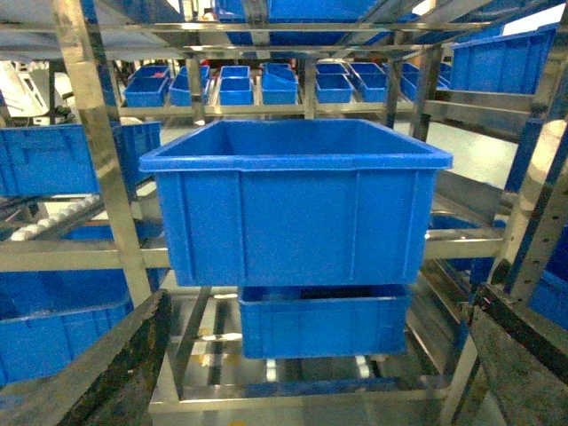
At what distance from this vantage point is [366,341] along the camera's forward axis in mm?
902

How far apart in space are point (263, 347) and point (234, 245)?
529 mm

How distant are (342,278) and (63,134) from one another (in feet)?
2.468

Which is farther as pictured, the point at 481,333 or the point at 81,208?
the point at 81,208

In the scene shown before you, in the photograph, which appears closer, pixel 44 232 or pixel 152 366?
pixel 152 366

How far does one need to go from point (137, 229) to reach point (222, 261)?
0.671 feet

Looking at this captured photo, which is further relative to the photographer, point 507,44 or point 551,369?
point 507,44

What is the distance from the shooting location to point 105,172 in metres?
0.504

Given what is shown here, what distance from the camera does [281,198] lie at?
40.9 cm

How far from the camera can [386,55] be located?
1.065 m

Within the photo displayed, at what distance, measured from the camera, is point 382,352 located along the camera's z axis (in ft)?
3.003

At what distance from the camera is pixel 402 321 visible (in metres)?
0.888

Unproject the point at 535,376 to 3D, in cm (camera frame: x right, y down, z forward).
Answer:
(5.2, 3.3, 7.7)

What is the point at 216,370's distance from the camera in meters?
1.146

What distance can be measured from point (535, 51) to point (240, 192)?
0.864m

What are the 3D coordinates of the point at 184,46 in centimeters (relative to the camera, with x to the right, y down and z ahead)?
(-28.3, -45.3, 91.7)

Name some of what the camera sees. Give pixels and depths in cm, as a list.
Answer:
- big blue tub (295, 201): 41.1 cm

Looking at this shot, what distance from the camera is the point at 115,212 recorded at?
21.11 inches
